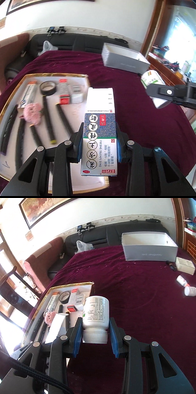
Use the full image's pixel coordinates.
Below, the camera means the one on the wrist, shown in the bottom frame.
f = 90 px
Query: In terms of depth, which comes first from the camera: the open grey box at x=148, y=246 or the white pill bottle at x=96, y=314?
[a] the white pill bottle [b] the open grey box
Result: a
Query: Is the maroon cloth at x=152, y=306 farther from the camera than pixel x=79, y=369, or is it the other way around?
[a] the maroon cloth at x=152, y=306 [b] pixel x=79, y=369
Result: a
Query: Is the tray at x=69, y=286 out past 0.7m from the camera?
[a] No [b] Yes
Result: a
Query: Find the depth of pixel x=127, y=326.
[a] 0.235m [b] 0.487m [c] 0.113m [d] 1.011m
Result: a
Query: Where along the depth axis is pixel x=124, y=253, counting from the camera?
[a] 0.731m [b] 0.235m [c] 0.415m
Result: c
